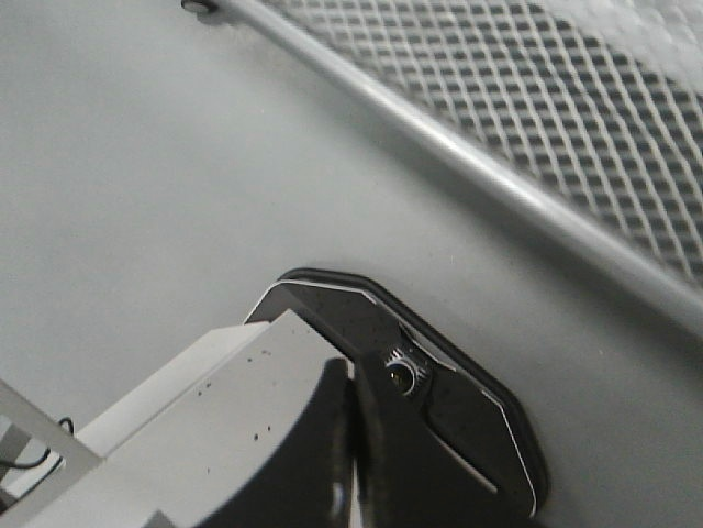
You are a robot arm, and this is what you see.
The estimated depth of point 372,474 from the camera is 7.4 centimetres.
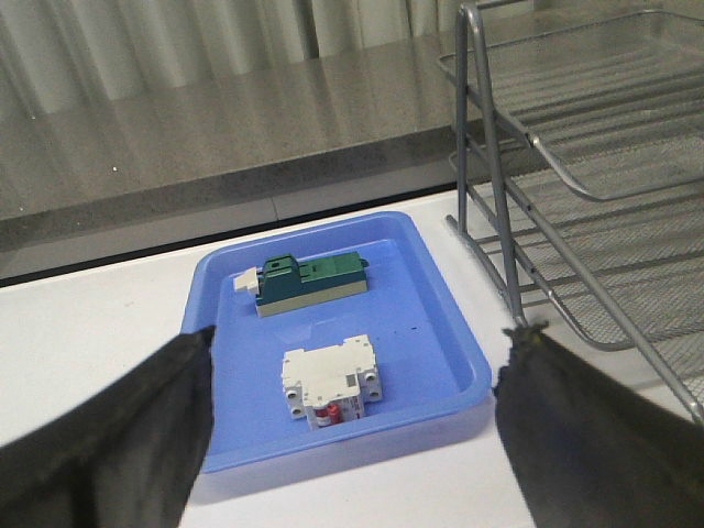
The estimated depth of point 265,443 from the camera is 38.8 centimetres.
